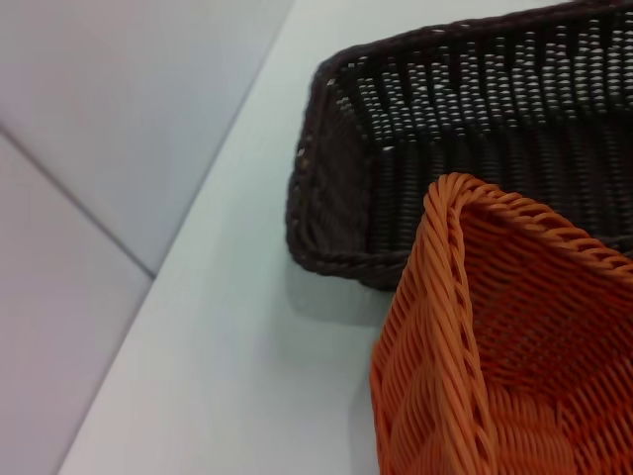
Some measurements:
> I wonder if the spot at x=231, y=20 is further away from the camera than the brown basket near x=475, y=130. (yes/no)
yes
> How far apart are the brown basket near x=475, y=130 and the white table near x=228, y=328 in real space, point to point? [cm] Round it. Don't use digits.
twenty-seven centimetres
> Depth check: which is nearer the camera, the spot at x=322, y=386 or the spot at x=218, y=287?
the spot at x=322, y=386
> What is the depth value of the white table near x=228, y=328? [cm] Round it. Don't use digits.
fifty centimetres
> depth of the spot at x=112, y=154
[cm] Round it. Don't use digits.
fifty centimetres
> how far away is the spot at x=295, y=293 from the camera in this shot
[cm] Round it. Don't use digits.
fifty centimetres
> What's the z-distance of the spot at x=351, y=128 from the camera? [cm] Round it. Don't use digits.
fifty-three centimetres
